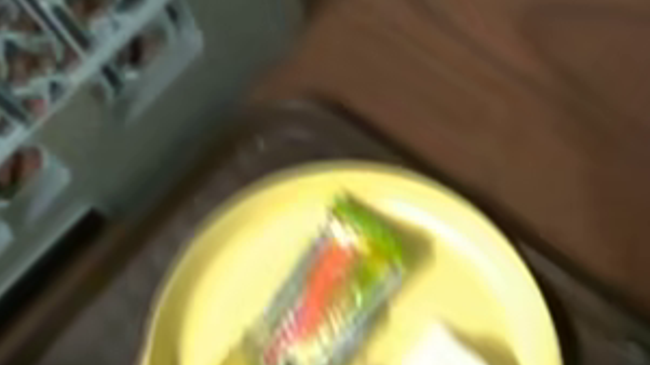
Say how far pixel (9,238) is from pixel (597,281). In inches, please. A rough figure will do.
11 inches
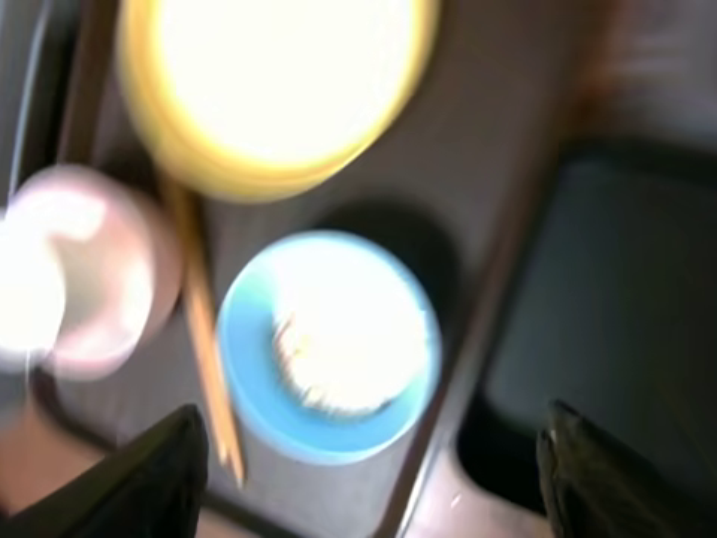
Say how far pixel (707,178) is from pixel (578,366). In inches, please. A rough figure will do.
4 inches
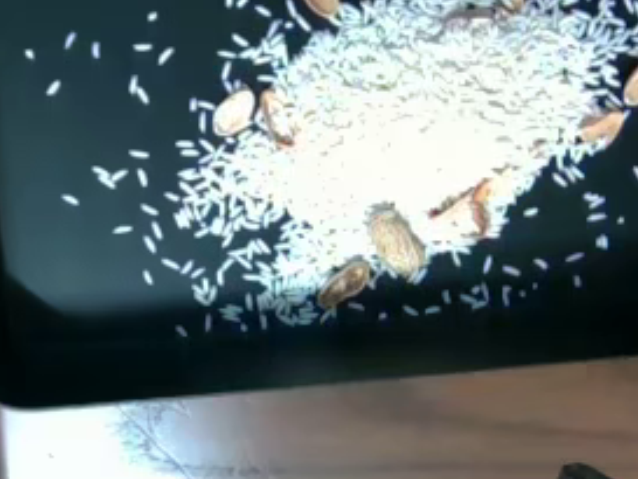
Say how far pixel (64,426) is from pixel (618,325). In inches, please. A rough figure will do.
8 inches
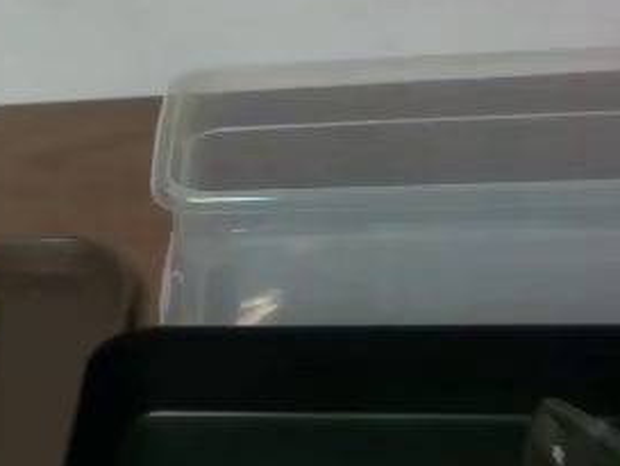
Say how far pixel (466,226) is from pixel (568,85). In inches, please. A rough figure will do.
4 inches
